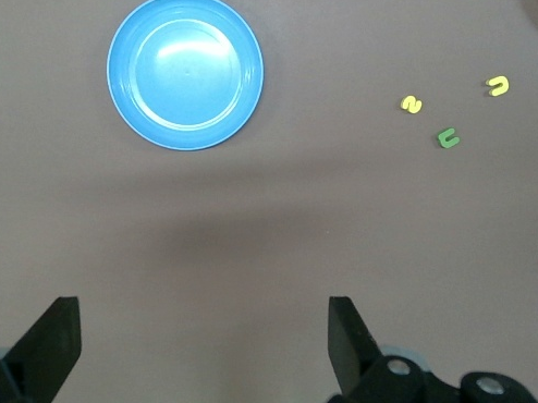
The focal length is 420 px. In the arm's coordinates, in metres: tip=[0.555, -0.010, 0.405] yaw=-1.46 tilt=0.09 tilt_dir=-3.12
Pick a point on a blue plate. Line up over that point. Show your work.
Blue plate: pixel (183, 59)
Where the gripper would land: (226, 139)
Gap right in the image ≈ -0.055 m
Gap up in the image ≈ 0.104 m
Image right, in the arm's axes = (cos(yaw), sin(yaw)) = (cos(-1.46), sin(-1.46)) = (0.111, -0.994)
Image up, in the arm's axes = (-sin(yaw), cos(yaw)) = (0.994, 0.111)
Move = gap right × image right + gap up × image up = -0.055 × (0.111, -0.994) + 0.104 × (0.994, 0.111) = (0.097, 0.066) m
Target = tip + move = (0.555, -0.010) + (0.097, 0.066) = (0.652, 0.056) m
Length of the move = √(0.097² + 0.066²) = 0.117 m
Lined up already (within 0.02 m)? 0.117 ≥ 0.02, so no
